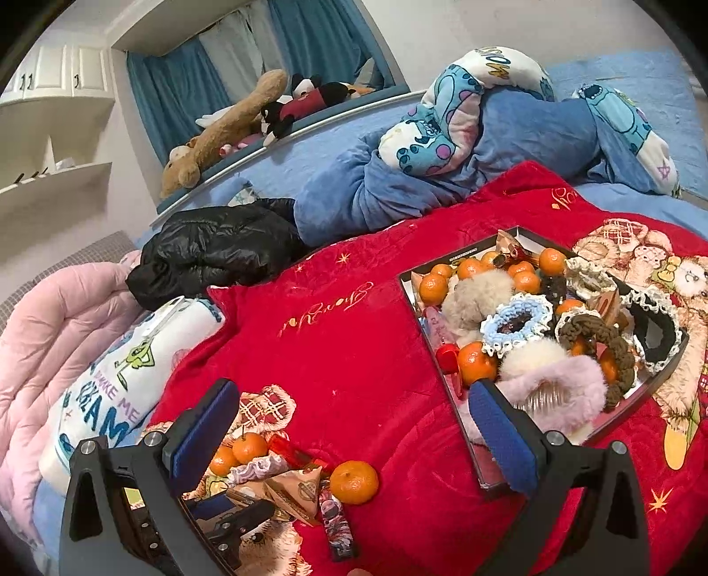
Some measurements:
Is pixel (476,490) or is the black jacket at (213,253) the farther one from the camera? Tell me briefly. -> The black jacket at (213,253) lies farther out.
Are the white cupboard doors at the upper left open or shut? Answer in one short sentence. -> The white cupboard doors are shut.
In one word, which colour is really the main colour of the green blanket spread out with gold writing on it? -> Red
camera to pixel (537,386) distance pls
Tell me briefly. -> Depth: 12.6 centimetres.
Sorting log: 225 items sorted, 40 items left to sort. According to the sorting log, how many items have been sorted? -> 225 items
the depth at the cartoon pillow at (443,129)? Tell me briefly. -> About 58.4 centimetres.
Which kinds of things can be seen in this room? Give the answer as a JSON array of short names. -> ["oranges", "hair scrunchies", "tray", "blanket", "jacket", "plush toys", "curtains", "cupboard"]
